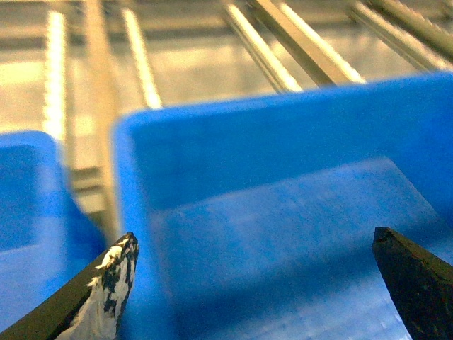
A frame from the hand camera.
Q: how far are the fingertips from the blue box @ [255, 198]?
(A) 5 inches (B) 8 inches (C) 12 inches
C
